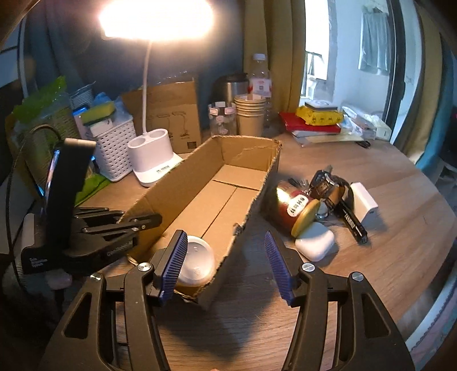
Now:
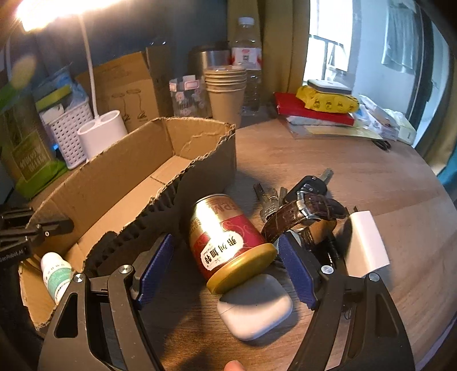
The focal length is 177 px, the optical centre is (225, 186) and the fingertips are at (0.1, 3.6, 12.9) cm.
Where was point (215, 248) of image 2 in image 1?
[295, 203]
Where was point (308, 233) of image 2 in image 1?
[329, 200]
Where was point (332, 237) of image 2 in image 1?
[342, 200]
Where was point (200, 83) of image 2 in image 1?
[234, 109]
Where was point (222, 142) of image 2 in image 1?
[278, 152]
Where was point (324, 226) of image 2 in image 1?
[338, 193]
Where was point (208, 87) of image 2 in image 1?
[239, 112]
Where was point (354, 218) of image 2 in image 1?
[354, 187]
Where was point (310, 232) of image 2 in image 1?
[330, 199]
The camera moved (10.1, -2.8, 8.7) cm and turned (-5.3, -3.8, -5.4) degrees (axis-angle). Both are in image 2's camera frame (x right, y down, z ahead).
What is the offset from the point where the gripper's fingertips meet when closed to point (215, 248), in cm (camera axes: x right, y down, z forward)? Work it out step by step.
In image 1: (295, 203)
Lens distortion: too large to triangulate
Estimated depth ~ 10.5 cm
Right of the camera = (x - centre x) * depth / focal length = (215 - 225) * 10.5 / 177 = -0.6 cm
Down from the camera = (y - centre y) * depth / focal length = (248 - 186) * 10.5 / 177 = 3.7 cm
From the fingertips = (right, down, depth) - fingertips = (-0.6, 3.7, 10.5) - (0.1, 3.6, 12.9) = (-0.7, 0.1, -2.4) cm
Between the fingers? yes
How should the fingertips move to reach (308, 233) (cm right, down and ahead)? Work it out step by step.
In image 1: (329, 200)
Lens distortion: significant, but it mostly cancels in the depth
With the camera's turn undone = (329, 200) rotated by (5.3, 3.8, 5.4) degrees = (344, 195)
Parallax in y = 195 - 233 = -38 px
Pixels from centre = 195 - 186 = 9 px
Depth = (focal length * move down - pixels from centre * move ahead) / parallax = (177 * (-2.8) - 9 * 8.7) / (-38) = (-495.6 - 78.3) / (-38) = -573.9 / (-38) = 15.1 cm
Right of the camera ~ 7.9 cm
Down from the camera ~ 4.5 cm
From the fingertips = (right, down, depth) - fingertips = (7.9, 4.5, 15.1) - (0.1, 3.6, 12.9) = (7.8, 0.9, 2.2) cm
Between the fingers? no
